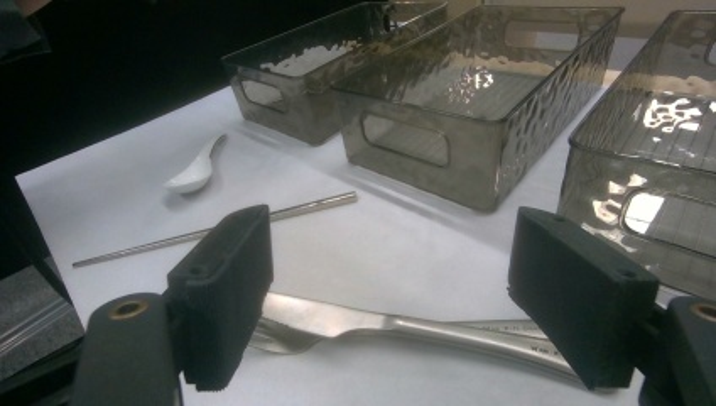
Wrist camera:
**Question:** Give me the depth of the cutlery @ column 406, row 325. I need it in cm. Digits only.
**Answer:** 19.7

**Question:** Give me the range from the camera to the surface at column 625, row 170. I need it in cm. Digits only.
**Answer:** 18.0

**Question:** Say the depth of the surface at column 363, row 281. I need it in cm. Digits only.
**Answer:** 24.4

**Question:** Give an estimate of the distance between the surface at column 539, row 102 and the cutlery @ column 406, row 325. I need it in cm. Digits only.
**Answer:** 18.3

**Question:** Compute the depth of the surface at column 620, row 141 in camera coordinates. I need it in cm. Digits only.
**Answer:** 30.8

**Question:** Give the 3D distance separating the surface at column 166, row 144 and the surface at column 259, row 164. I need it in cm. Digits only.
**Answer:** 15.6

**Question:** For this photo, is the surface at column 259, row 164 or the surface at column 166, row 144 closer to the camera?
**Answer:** surface at column 259, row 164

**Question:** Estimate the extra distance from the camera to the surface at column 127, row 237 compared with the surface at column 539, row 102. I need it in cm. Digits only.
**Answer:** 6.2

